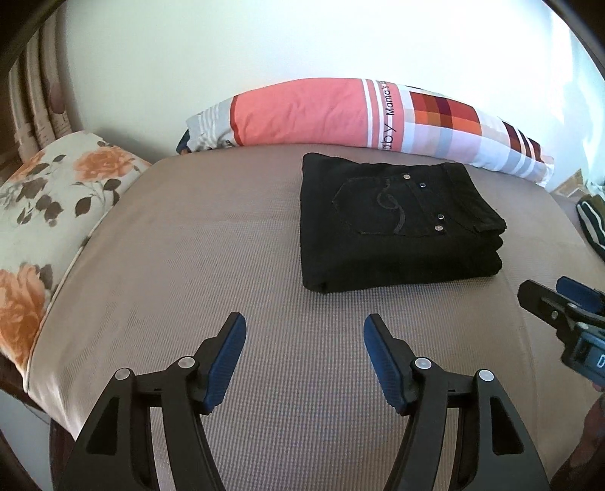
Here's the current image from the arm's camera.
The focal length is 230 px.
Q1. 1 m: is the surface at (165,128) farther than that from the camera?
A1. Nope.

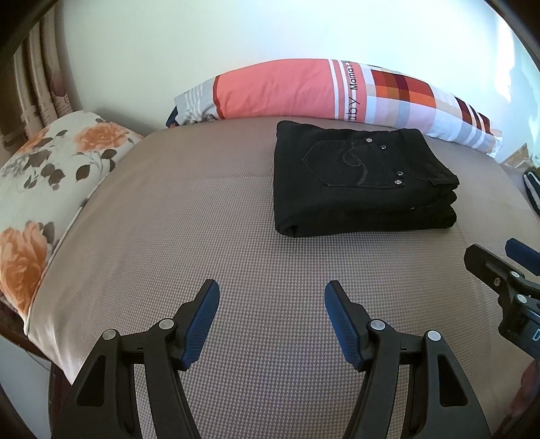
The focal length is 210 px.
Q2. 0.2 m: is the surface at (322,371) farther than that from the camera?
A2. Nope.

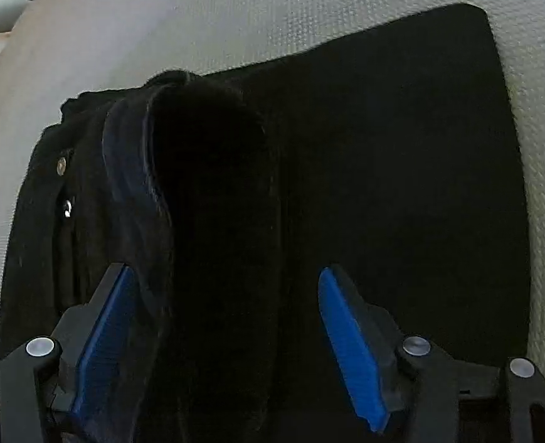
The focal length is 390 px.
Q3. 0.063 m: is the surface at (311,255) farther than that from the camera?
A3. Yep.

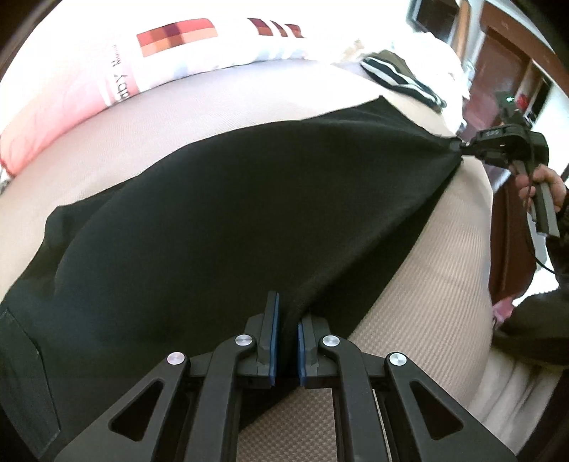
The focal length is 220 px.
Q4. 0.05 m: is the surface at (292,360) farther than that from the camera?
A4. Yep.

